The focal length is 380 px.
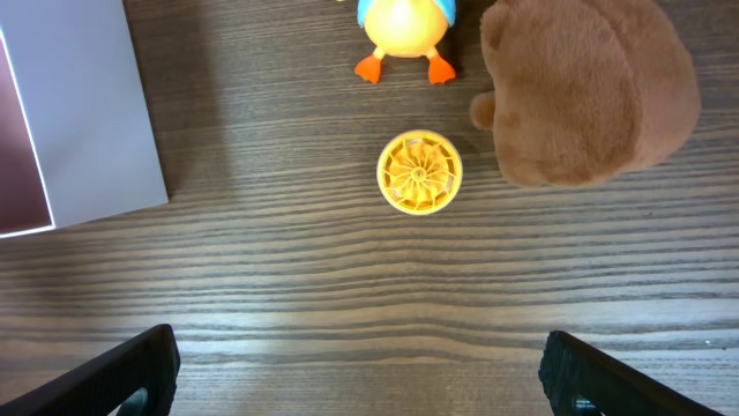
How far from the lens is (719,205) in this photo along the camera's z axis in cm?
22.8

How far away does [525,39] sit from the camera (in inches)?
6.78

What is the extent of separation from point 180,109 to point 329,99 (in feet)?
0.359

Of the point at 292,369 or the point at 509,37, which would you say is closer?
the point at 509,37

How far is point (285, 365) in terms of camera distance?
0.288m

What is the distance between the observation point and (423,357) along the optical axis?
27.1 centimetres

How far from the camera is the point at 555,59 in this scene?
0.535 ft

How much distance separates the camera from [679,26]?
0.712ft

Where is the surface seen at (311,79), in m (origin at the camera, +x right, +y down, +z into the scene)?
(-0.037, -0.085, 0.250)

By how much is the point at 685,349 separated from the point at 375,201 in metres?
0.226

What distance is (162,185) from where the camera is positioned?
10.81 inches

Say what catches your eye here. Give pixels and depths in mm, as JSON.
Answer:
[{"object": "small yellow disc", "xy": [422, 173], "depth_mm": 224}, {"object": "yellow duck toy", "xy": [404, 29], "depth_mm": 200}, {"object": "brown plush", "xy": [589, 93], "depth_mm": 159}]

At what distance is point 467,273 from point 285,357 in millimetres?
151

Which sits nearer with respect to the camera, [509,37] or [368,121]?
[509,37]

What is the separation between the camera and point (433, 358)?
0.270 meters

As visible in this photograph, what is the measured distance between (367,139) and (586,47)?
0.134m

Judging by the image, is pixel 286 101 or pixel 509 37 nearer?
pixel 509 37

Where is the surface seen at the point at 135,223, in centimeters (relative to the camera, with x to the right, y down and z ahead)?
(-17.7, 1.3, 28.6)
